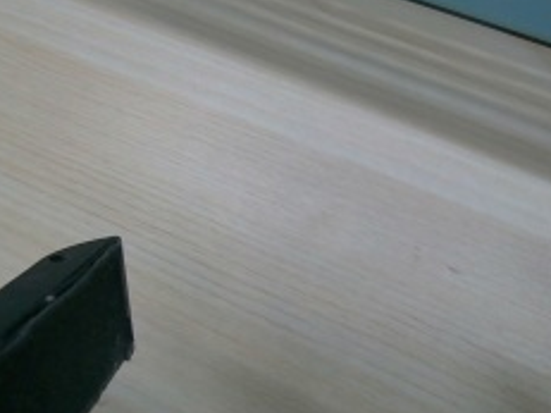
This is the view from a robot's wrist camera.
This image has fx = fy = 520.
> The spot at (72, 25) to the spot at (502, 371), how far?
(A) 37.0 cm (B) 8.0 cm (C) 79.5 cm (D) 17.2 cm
D
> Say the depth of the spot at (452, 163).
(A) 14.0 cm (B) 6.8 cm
A
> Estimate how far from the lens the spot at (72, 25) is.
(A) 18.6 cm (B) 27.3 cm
A
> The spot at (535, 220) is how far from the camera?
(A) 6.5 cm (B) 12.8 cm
B
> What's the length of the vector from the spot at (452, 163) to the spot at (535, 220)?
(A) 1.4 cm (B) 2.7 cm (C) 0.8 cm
B
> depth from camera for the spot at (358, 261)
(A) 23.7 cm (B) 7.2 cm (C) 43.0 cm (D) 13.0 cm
D
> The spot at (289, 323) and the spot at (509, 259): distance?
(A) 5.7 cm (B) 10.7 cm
A
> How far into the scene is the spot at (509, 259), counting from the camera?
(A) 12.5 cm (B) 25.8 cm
A
